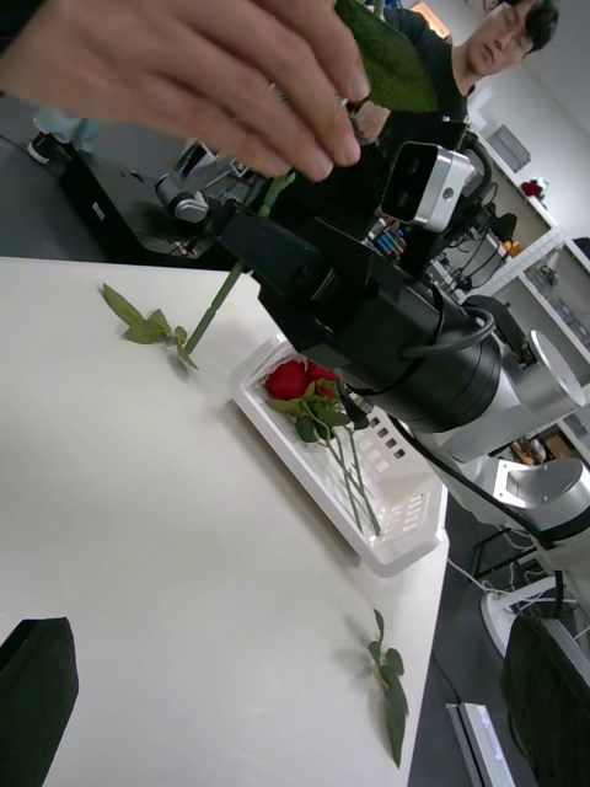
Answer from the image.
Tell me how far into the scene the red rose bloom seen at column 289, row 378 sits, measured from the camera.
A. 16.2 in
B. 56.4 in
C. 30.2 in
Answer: C. 30.2 in
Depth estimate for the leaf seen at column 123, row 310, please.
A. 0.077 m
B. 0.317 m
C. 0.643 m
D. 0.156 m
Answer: C. 0.643 m
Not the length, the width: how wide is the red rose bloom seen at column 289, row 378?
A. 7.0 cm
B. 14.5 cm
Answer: A. 7.0 cm
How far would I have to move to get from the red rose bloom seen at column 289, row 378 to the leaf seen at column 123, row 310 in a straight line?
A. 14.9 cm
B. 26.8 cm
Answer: B. 26.8 cm
